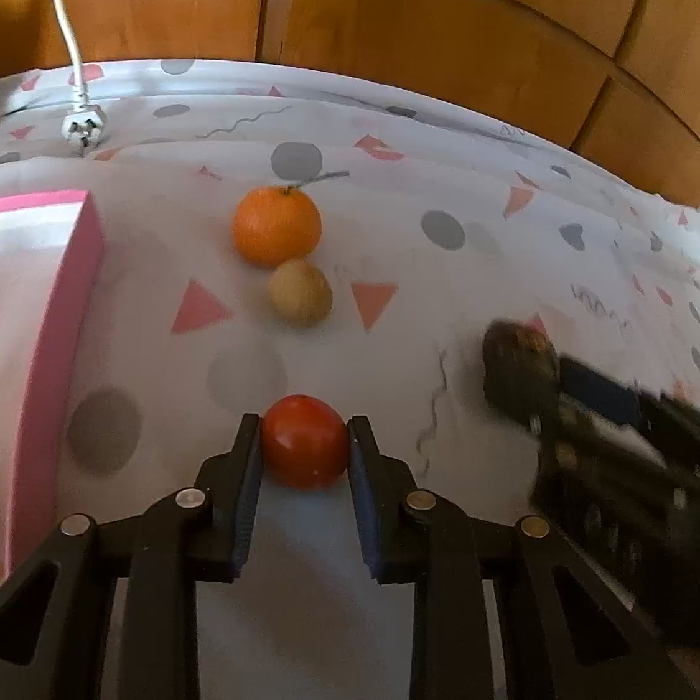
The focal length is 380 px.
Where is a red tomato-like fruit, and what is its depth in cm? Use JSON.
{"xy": [305, 442], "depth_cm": 10.6}
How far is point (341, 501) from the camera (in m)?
0.117
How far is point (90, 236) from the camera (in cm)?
14.2
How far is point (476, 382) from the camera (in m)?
0.160
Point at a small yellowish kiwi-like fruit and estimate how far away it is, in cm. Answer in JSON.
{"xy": [300, 293], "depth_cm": 14.5}
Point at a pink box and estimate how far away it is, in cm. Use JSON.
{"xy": [58, 340], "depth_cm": 11.2}
